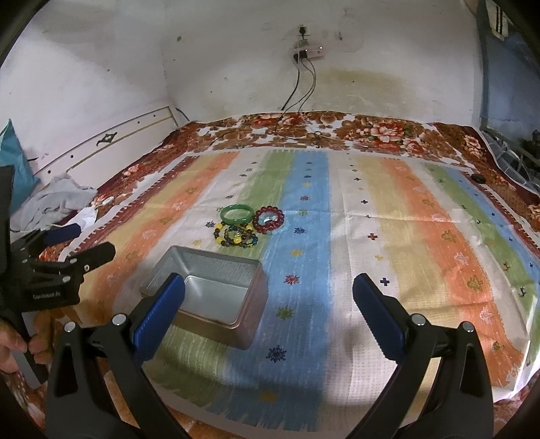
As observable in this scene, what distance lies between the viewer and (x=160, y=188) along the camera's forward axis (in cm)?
61.9

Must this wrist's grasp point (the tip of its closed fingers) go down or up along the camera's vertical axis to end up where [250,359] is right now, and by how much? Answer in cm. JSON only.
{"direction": "down", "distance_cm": 12.9}

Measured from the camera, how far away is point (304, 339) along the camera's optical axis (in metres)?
0.215

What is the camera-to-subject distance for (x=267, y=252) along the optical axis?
13.88 inches

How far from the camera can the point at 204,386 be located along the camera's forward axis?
6.86 inches

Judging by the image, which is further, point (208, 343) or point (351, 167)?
point (351, 167)

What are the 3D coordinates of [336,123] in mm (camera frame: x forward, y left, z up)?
(941, -338, 484)

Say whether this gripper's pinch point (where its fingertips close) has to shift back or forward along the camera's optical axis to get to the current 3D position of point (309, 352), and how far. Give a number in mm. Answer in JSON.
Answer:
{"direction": "forward", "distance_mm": 71}

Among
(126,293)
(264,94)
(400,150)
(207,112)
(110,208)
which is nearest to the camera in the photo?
(126,293)

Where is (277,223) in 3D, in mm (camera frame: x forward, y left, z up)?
(403, -16, -8)

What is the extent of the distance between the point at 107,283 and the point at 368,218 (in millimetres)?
541

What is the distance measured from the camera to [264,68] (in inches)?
38.26

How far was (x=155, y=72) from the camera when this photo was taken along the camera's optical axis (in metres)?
1.003

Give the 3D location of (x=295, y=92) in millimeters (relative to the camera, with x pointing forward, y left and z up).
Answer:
(1022, -144, 722)

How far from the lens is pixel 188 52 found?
0.973 meters

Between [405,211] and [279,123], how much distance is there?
2.839 feet

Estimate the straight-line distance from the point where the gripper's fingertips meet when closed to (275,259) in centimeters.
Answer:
21.0

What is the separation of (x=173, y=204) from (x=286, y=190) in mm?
304

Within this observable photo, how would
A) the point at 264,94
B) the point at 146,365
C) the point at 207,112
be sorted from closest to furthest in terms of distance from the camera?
the point at 146,365 → the point at 264,94 → the point at 207,112

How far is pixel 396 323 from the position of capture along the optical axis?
0.063 metres

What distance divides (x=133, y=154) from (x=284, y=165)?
2.898ft

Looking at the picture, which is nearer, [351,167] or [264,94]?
[351,167]

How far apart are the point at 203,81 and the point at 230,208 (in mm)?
1128

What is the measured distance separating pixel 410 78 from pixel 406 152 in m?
0.535

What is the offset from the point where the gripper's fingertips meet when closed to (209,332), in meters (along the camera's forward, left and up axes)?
(0.076, 0.071, -0.095)

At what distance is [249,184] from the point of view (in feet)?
1.849
